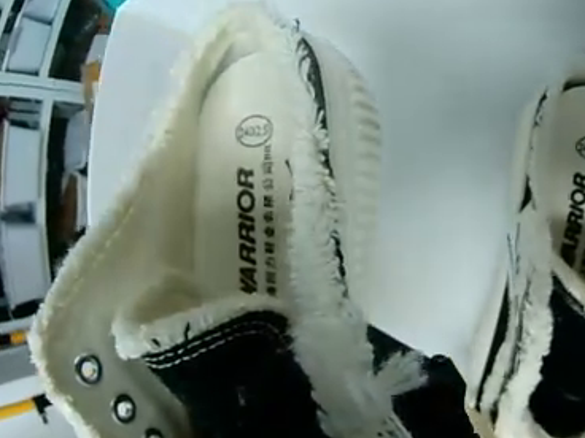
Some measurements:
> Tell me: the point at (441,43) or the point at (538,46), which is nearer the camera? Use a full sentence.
Depth-wise, of the point at (441,43) and the point at (538,46), the nearer is the point at (538,46).
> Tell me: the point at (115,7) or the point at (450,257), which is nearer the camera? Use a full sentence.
Depth-wise, of the point at (115,7) and the point at (450,257), the nearer is the point at (450,257).
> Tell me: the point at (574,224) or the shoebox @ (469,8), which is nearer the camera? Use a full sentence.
Depth-wise, of the point at (574,224) and the shoebox @ (469,8), the nearer is the point at (574,224).
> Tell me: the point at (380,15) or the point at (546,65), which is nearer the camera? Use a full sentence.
Depth-wise, of the point at (380,15) and the point at (546,65), the nearer is the point at (546,65).
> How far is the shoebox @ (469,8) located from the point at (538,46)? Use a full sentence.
Between the shoebox @ (469,8) and the point at (538,46), the distance is 50 mm.
